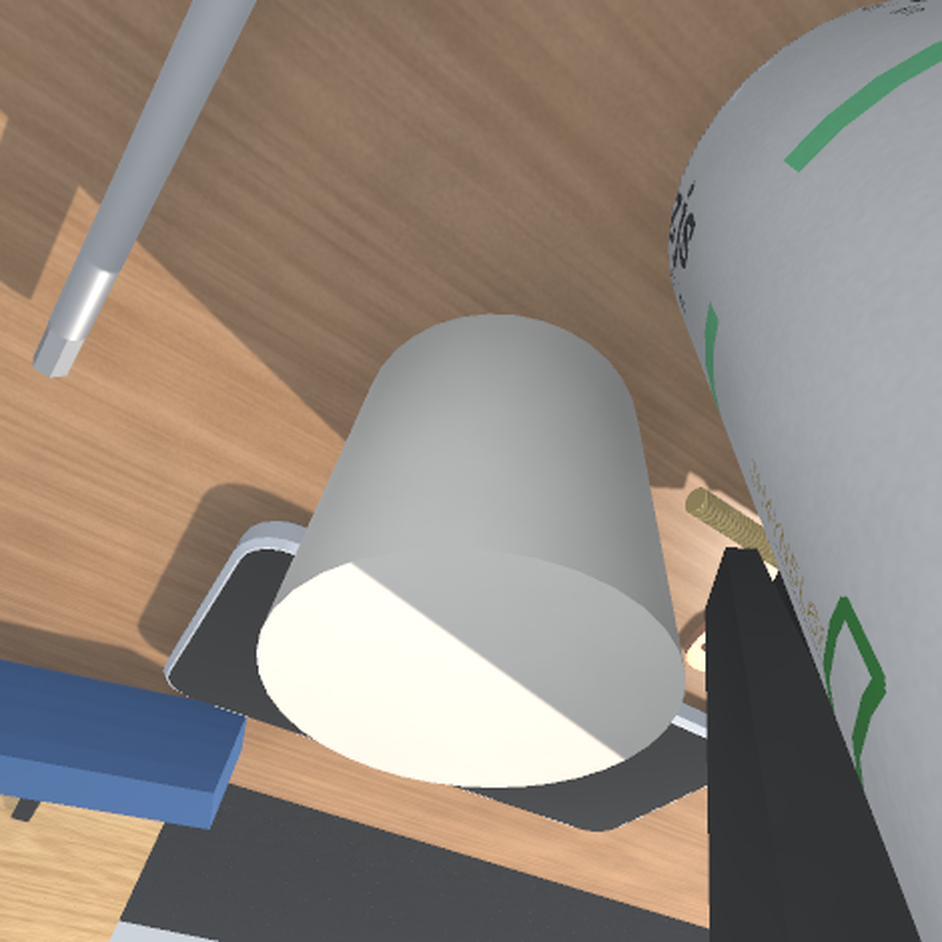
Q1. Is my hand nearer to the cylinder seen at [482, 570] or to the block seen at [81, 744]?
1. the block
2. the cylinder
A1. 2

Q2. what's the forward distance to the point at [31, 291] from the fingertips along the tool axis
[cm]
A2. 1.3 cm.

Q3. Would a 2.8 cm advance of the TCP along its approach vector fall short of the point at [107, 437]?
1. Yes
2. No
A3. 2

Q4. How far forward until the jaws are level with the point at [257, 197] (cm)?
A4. 1.2 cm.

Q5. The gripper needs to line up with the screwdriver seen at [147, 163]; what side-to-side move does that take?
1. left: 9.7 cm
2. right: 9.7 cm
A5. 1

